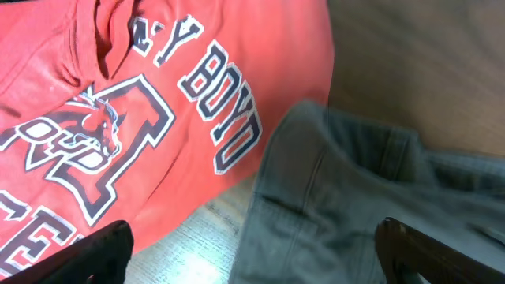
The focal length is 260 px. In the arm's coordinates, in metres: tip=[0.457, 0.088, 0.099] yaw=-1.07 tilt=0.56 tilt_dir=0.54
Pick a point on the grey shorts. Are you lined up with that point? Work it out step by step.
Grey shorts: pixel (349, 173)
Spot straight below the gripper: (256, 200)
Error right in the picture: about 0.072 m
Error up in the picture: about 0.021 m
Picture right, in the arm's axes = (cos(yaw), sin(yaw)) = (cos(-1.07), sin(-1.07)) = (0.480, -0.877)
Picture up, in the arm's axes = (-sin(yaw), cos(yaw)) = (0.877, 0.480)
Move = error right * picture right + error up * picture up = 0.072 * (0.480, -0.877) + 0.021 * (0.877, 0.480) = (0.053, -0.053) m
Goal = tip + move = (0.457, 0.088) + (0.053, -0.053) = (0.510, 0.035) m
Distance to move = sqrt(0.053^2 + (-0.053)^2) = 0.075 m
Lined up (within 0.02 m)? 0.075 >= 0.02, so no
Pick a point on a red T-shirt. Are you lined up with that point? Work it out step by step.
Red T-shirt: pixel (125, 150)
Spot straight below the gripper: (256, 200)
Error right in the picture: about -0.101 m
Error up in the picture: about 0.037 m
Picture right, in the arm's axes = (cos(yaw), sin(yaw)) = (cos(-1.07), sin(-1.07)) = (0.480, -0.877)
Picture up, in the arm's axes = (-sin(yaw), cos(yaw)) = (0.877, 0.480)
Move = error right * picture right + error up * picture up = -0.101 * (0.480, -0.877) + 0.037 * (0.877, 0.480) = (-0.016, 0.106) m
Goal = tip + move = (0.457, 0.088) + (-0.016, 0.106) = (0.441, 0.194) m
Distance to move = sqrt((-0.016)^2 + 0.106^2) = 0.107 m
Lined up (within 0.02 m)? 0.107 >= 0.02, so no
